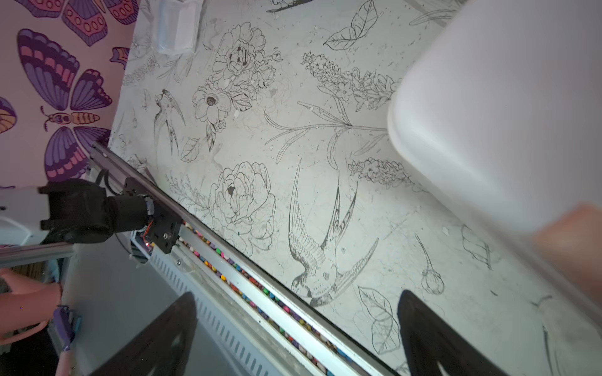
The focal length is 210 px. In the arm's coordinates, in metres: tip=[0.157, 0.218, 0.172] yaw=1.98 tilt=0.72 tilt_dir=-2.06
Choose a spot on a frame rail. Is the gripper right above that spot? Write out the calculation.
Frame rail: at (246, 280)
Going straight down, the gripper lands at: (366, 243)
Error right in the image ≈ -0.172 m
Error up in the image ≈ -0.066 m
Image right, in the arm's axes = (cos(yaw), sin(yaw)) = (cos(1.98), sin(1.98)) = (-0.398, 0.917)
Image up, in the arm's axes = (-sin(yaw), cos(yaw)) = (-0.917, -0.398)
Move = error right × image right + error up × image up = -0.172 × (-0.398, 0.917) + (-0.066) × (-0.917, -0.398) = (0.129, -0.131) m
Target = tip + move = (0.157, 0.218) + (0.129, -0.131) = (0.286, 0.087) m
Distance to move = √(0.129² + (-0.131)²) = 0.184 m
Lined up (within 0.02 m)? 0.184 ≥ 0.02, so no
